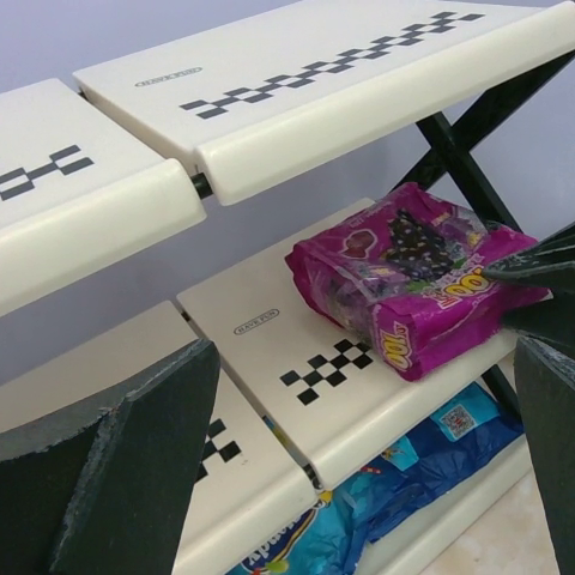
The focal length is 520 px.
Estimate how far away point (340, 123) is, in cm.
22.0
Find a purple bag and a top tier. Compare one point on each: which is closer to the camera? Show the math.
Purple bag: pixel (387, 270), depth ~ 37.7 cm
Top tier: pixel (270, 92), depth ~ 25.5 cm
Depths: 25.5 < 37.7
Closer to the camera: top tier
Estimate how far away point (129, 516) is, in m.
0.093
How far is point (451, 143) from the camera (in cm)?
42.6
